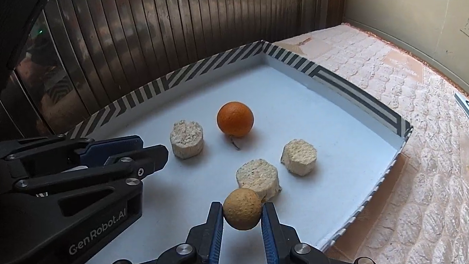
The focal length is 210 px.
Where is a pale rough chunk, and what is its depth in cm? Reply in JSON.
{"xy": [299, 156], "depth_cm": 15.9}
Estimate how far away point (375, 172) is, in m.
0.161
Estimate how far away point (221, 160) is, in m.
0.180
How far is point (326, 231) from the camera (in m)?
0.134
